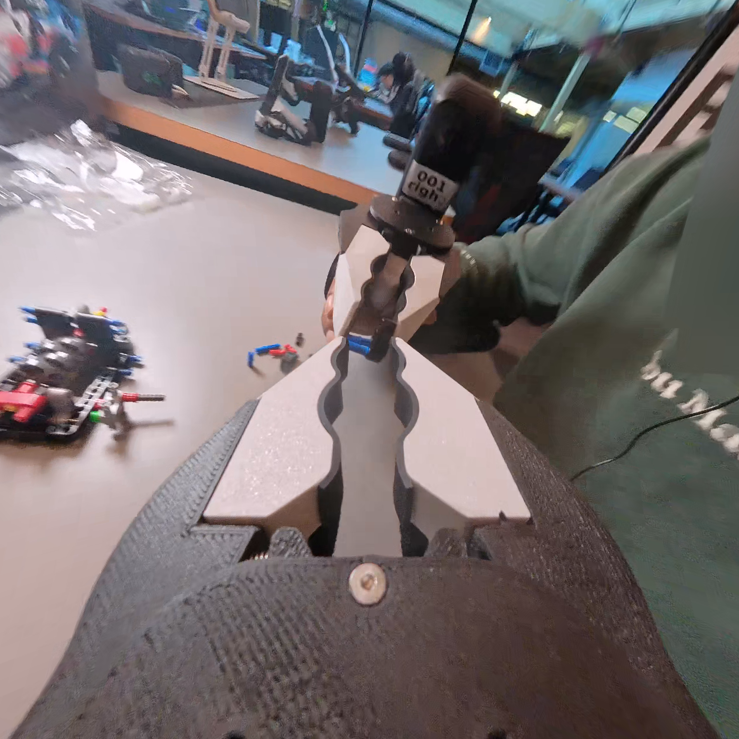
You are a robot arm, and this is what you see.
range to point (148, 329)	277 millimeters
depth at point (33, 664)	131 millimeters
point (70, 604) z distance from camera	146 millimeters
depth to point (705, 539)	166 millimeters
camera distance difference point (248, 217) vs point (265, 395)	402 millimeters
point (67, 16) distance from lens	405 millimeters
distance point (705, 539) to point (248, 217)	600 millimeters
